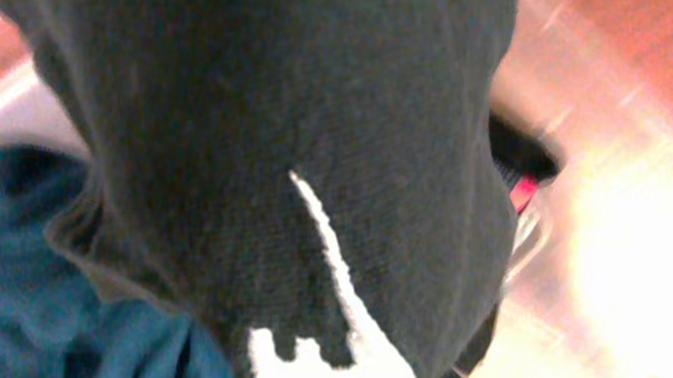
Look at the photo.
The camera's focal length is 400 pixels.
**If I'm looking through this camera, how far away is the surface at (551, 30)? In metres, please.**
0.325

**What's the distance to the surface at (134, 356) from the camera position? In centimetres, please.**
19.5

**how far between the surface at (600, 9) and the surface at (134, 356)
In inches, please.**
16.7

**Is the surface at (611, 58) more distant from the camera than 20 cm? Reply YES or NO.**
YES

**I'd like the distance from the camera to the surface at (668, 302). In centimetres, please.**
30.1

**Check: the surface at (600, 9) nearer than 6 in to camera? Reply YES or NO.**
NO

